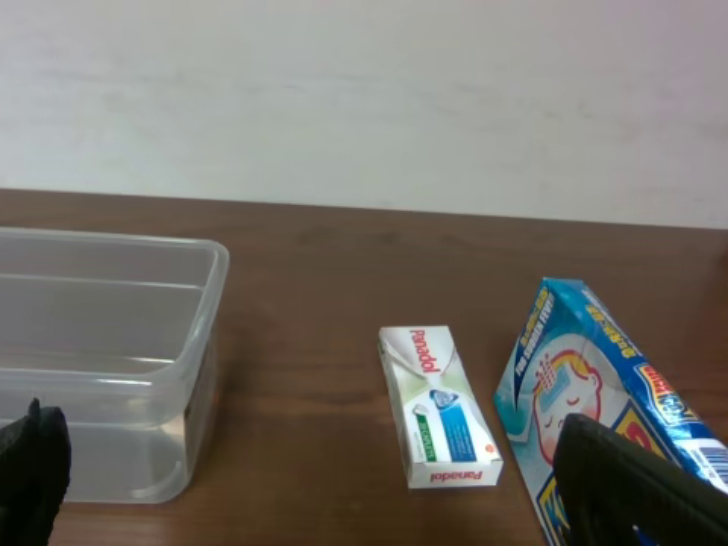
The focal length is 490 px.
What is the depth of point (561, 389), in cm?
26.4
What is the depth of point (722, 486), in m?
0.173
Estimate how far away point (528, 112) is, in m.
0.557
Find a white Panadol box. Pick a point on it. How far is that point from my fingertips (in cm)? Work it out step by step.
Where the fingertips would meet: pixel (310, 451), depth: about 9.5 cm
White Panadol box: pixel (452, 455), depth: about 27.1 cm
Ahead = object depth - fingertip depth = 27.1 - 9.5 = 17.6 cm
Right of the fingertips: about 7.8 cm
Down from the fingertips: about 6.7 cm
Straight-line distance = sqrt(ahead^2 + right^2 + down^2) = sqrt(17.6^2 + 7.8^2 + 6.7^2) = 20.4 cm
